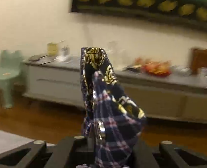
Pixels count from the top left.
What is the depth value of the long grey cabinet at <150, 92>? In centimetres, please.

123.3 centimetres

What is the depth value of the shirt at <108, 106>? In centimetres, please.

8.7 centimetres

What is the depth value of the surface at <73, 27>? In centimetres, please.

145.4 centimetres

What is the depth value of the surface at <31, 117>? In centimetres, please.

136.7 centimetres

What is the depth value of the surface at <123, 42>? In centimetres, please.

146.2 centimetres

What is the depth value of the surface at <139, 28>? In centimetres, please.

141.2 centimetres

